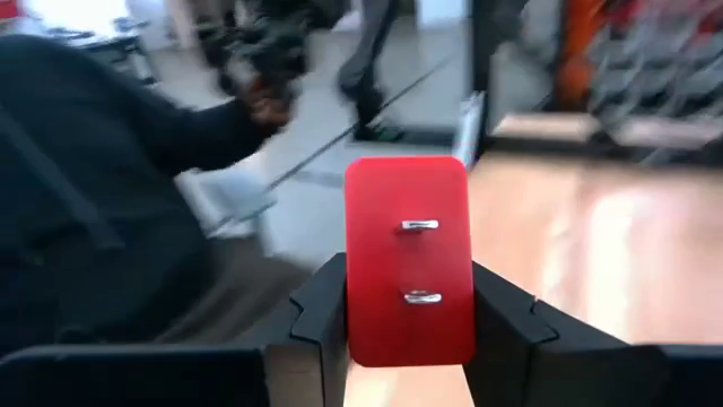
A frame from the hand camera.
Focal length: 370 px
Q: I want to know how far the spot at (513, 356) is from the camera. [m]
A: 0.065 m.
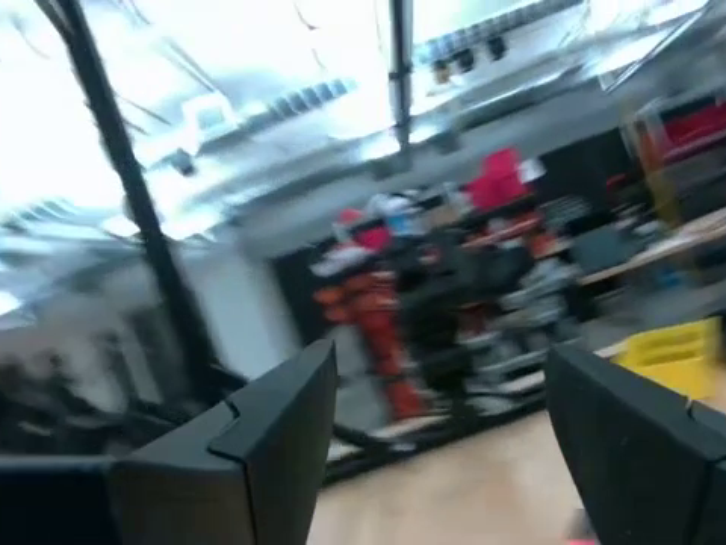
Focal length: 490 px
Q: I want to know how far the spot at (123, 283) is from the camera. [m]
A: 4.048 m.
